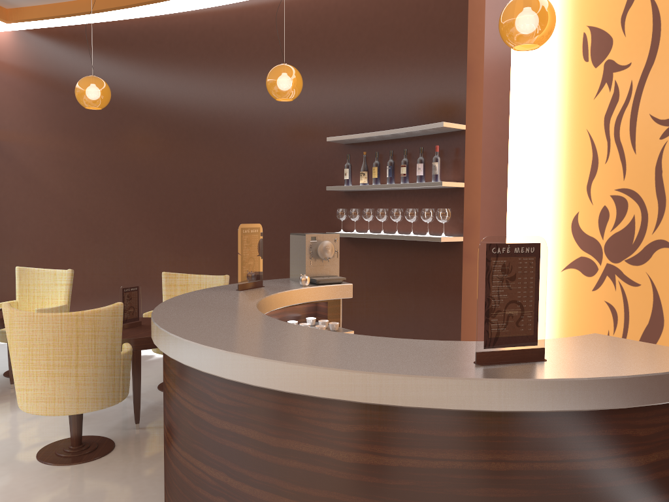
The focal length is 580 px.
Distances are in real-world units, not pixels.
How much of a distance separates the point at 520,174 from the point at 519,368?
3.54 m

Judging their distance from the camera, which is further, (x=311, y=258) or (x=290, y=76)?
(x=290, y=76)

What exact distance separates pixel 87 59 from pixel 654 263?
6.34 meters

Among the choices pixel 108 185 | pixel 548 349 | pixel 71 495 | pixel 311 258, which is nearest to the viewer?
pixel 548 349

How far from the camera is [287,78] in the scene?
4551 mm

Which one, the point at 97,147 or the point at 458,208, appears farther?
the point at 97,147

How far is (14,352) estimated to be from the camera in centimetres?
351

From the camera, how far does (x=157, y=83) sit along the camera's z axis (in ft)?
21.6

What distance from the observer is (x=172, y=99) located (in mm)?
6531

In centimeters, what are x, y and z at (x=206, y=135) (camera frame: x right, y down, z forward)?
(-141, -127, 638)

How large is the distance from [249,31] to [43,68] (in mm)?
2826

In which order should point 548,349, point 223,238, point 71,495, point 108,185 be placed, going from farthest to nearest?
1. point 108,185
2. point 223,238
3. point 71,495
4. point 548,349

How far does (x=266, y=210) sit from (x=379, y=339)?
13.2ft

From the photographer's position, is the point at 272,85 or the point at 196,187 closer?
the point at 272,85

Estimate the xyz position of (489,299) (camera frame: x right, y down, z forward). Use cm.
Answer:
(50, 15, 187)

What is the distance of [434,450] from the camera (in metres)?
1.79

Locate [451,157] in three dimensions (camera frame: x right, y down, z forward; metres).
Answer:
(0.93, -0.75, 4.62)

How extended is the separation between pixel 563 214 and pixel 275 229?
9.23 ft

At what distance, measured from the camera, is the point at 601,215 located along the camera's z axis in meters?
4.33

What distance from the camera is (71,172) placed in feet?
23.1

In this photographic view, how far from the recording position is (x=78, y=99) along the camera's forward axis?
506 cm

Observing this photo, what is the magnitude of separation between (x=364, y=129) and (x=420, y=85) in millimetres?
696

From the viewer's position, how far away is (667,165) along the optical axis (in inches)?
152
